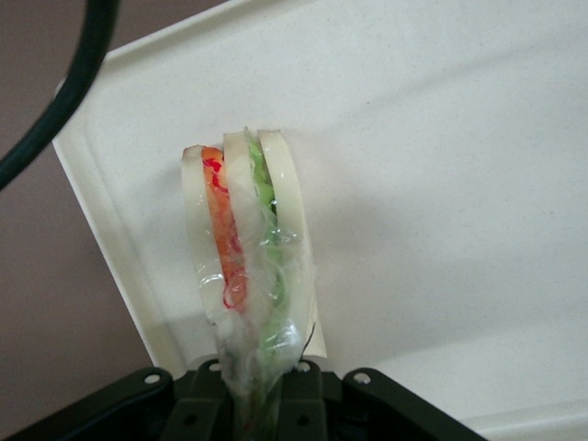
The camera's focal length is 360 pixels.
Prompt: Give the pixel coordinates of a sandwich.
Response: (246, 258)

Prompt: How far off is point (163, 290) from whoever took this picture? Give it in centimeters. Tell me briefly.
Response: The depth is 20.5 cm.

